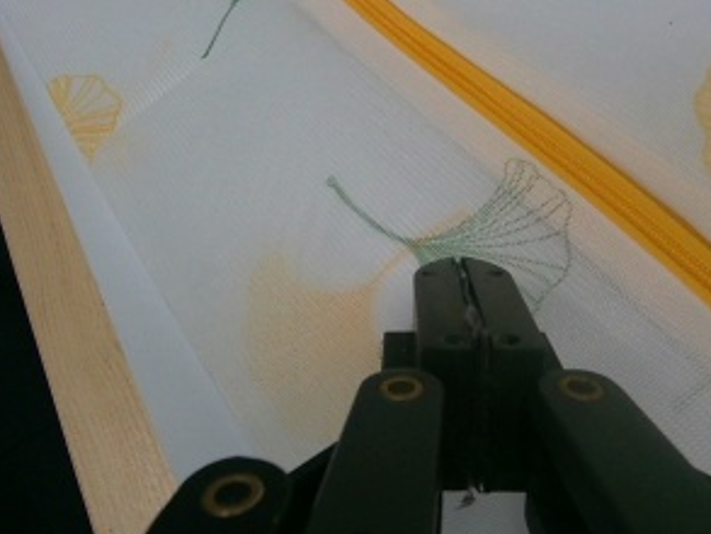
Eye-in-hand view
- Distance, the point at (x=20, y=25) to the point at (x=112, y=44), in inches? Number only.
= 1.8
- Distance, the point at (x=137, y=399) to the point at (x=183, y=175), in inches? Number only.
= 2.5
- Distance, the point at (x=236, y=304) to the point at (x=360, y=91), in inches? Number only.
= 2.6
